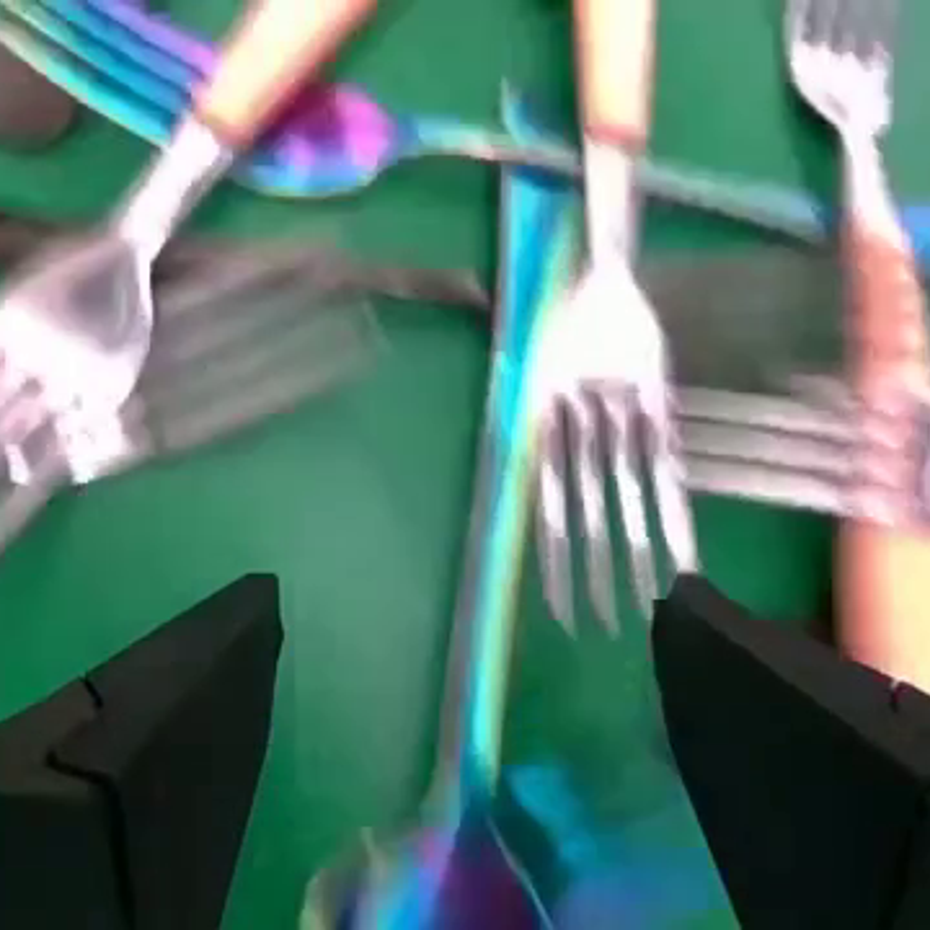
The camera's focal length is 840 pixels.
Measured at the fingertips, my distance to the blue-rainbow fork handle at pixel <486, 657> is 4 centimeters.
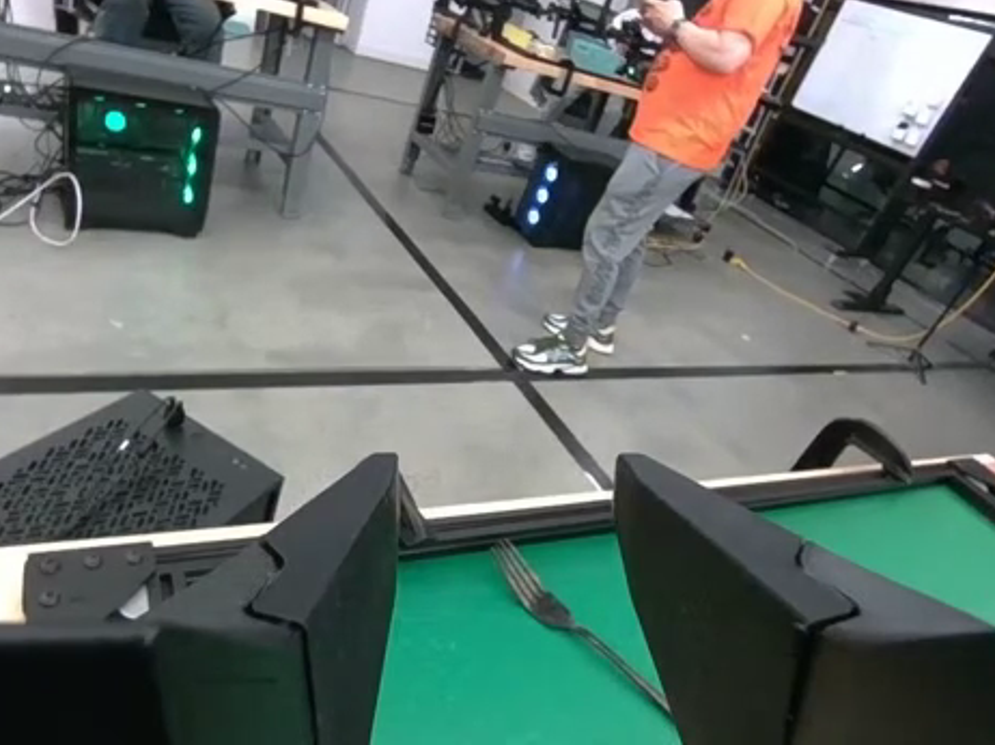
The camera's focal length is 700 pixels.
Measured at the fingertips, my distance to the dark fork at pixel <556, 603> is 38 centimeters.
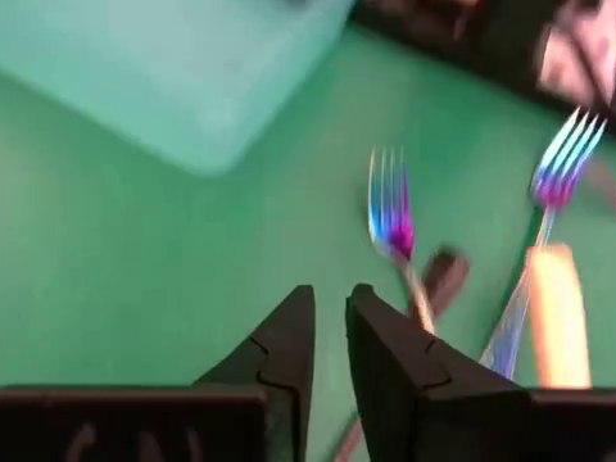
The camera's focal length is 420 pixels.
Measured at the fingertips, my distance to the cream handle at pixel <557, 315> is 15 centimeters.
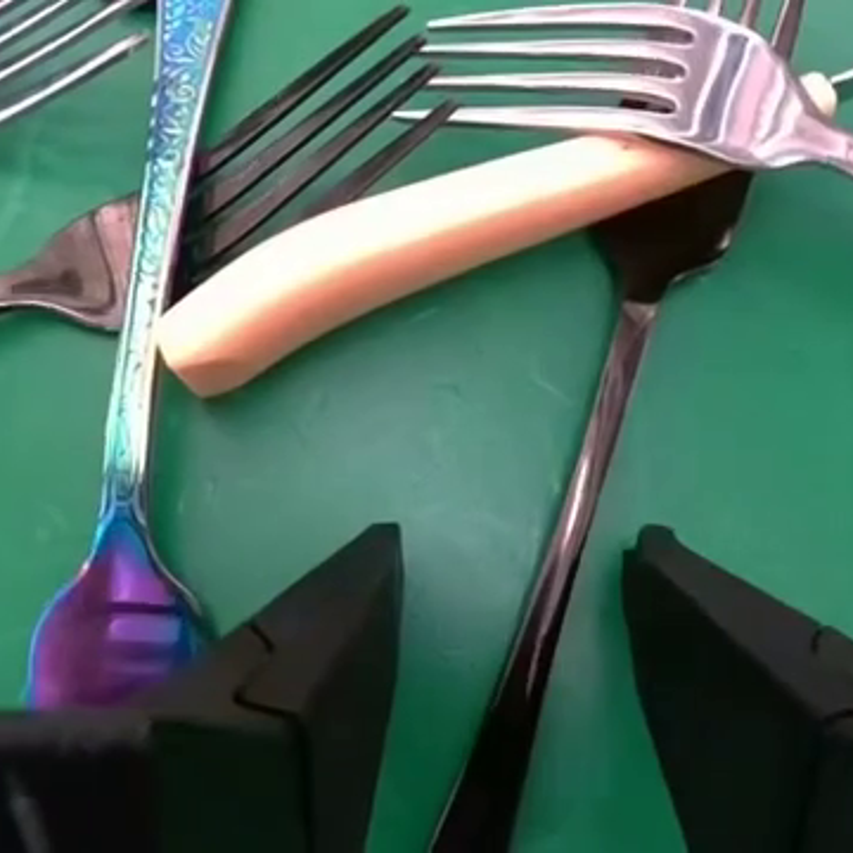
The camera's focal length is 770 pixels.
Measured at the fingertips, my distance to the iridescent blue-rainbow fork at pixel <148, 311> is 6 centimeters.
